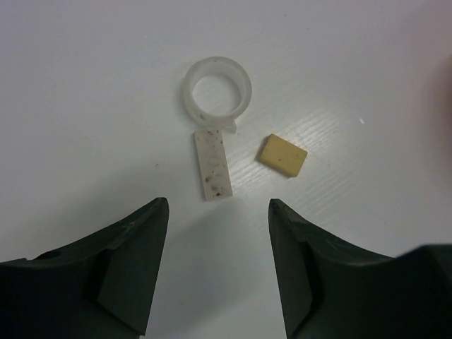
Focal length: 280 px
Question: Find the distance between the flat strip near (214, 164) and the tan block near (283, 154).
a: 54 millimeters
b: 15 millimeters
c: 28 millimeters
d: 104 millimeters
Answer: a

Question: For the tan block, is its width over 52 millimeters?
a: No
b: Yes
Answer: a

